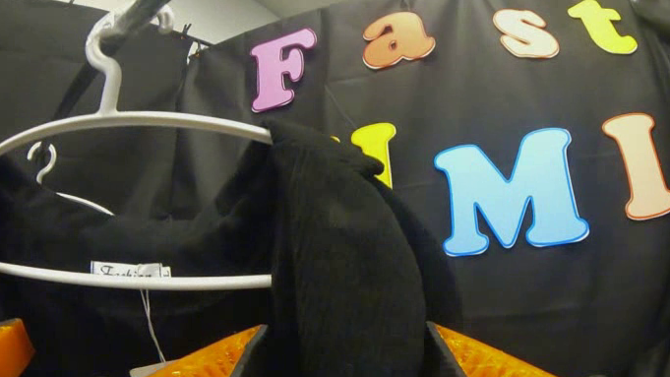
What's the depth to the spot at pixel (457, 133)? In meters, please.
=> ~0.750 m
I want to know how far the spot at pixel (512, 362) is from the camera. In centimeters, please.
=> ~8.6 cm
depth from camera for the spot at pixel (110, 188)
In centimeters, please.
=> ~92.2 cm
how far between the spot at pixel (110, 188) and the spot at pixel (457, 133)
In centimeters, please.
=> ~114.2 cm
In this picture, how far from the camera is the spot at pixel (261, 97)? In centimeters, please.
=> ~107.0 cm
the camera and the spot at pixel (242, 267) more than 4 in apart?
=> yes
